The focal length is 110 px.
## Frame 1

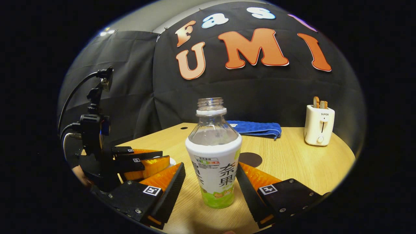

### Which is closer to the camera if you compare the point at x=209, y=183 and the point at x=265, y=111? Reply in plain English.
The point at x=209, y=183 is the nearer one.

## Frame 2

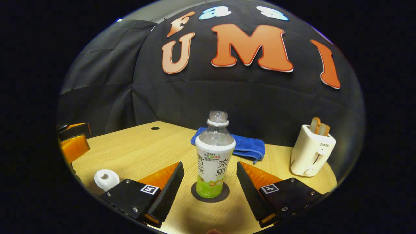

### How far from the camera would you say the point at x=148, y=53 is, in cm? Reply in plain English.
Depth: 59.8 centimeters.

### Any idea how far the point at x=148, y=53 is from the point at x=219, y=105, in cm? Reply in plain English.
Estimated: 80.5 centimeters.

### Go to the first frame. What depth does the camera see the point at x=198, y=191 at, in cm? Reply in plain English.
About 18.9 centimeters from the camera.

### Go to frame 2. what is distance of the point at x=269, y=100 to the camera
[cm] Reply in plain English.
Depth: 38.7 centimeters.

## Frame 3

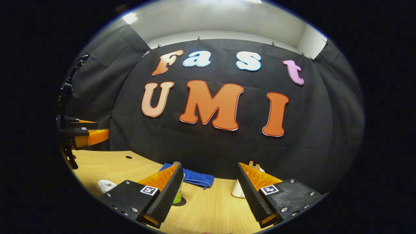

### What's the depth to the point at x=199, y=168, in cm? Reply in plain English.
I'd estimate 59.1 centimeters.

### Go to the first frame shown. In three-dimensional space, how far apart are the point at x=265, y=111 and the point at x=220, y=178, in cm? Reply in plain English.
I'd say 53.2 centimeters.

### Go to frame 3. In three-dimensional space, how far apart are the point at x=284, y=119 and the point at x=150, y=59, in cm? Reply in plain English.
Just about 140.9 centimeters.

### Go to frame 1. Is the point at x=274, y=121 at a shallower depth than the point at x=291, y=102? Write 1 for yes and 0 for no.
0

